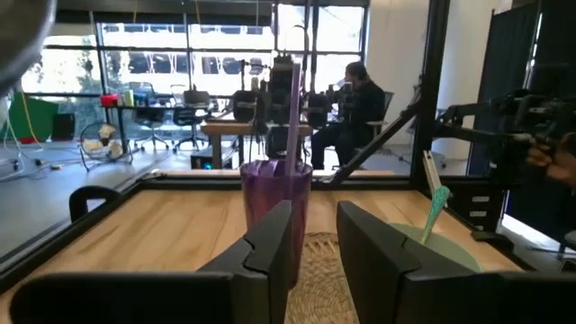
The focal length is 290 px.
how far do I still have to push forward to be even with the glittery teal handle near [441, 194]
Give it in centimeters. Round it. 28 centimeters
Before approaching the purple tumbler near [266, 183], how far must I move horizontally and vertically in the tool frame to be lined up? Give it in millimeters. Left by 37 millimeters, then down by 77 millimeters
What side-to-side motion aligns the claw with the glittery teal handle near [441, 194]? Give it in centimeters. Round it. Right by 20 centimeters
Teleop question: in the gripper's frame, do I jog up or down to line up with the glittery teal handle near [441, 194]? Down
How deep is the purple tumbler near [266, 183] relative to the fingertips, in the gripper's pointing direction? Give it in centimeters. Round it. 21 centimeters
